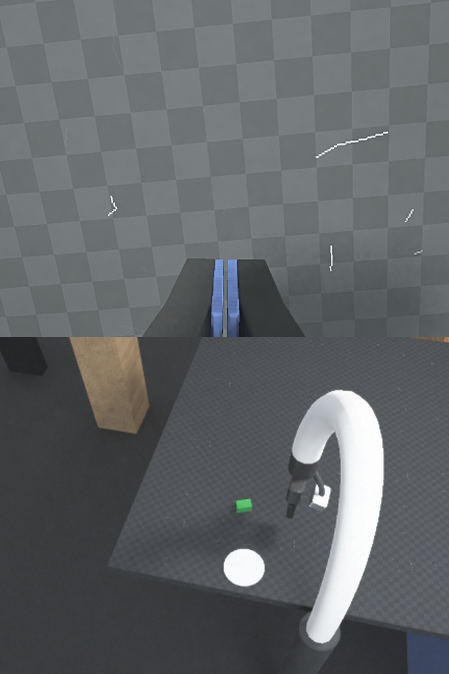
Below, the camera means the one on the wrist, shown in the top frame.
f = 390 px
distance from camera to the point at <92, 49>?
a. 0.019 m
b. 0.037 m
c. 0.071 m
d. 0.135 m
d.
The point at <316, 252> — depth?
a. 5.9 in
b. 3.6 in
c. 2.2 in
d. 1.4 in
a.
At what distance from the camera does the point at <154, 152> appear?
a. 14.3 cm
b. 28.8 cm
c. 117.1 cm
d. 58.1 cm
a.
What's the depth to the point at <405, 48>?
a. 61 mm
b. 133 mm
b.
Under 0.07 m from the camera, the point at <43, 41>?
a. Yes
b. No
b.
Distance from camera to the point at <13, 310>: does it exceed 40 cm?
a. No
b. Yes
a.
